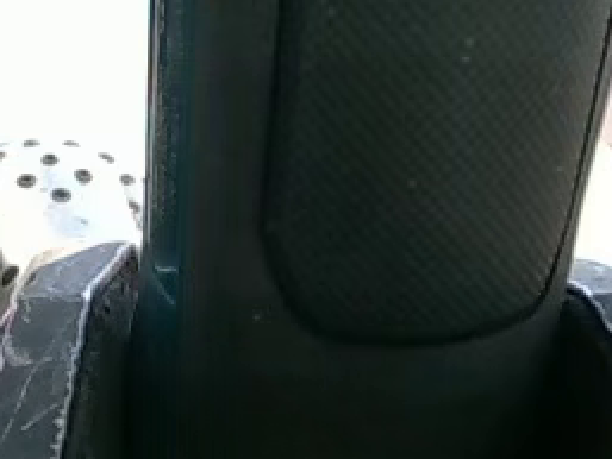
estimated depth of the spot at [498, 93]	6.2 centimetres
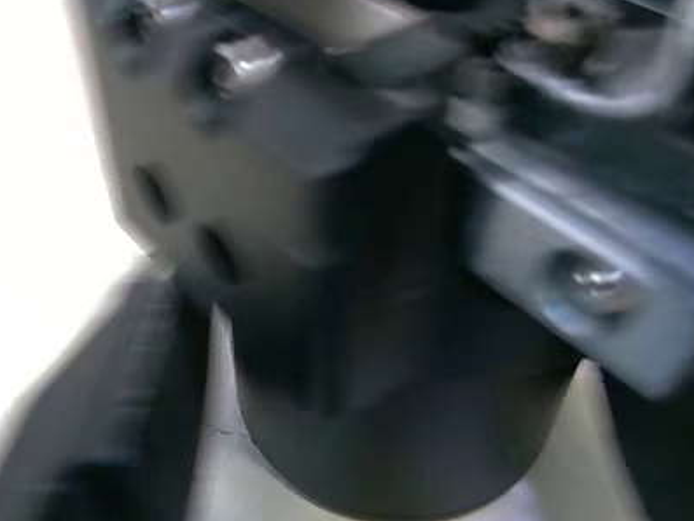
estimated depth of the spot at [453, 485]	8.5 centimetres
